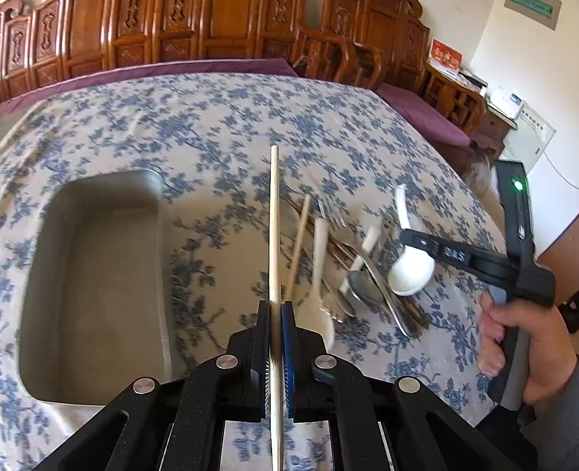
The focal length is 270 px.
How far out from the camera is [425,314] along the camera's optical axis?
256 millimetres

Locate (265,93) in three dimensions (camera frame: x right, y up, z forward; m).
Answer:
(-0.050, 0.314, 0.532)

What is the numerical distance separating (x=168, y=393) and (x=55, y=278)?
210mm

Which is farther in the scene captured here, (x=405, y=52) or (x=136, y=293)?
(x=405, y=52)

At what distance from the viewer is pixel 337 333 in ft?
0.743

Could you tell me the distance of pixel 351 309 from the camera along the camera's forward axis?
24.3cm

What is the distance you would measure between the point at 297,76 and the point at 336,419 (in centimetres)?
116.3

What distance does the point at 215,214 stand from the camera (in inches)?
11.18

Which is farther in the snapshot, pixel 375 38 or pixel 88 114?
pixel 375 38

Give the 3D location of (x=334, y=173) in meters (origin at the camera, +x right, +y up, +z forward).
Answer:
(0.066, 0.090, 0.379)

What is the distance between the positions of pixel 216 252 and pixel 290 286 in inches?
3.08

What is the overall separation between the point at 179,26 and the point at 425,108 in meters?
1.240

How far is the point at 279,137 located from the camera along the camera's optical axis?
409 millimetres

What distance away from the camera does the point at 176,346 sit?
0.188 meters

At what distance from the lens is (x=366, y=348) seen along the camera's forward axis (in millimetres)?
221

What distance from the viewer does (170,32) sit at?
2.880 ft

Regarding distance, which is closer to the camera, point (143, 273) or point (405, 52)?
point (143, 273)
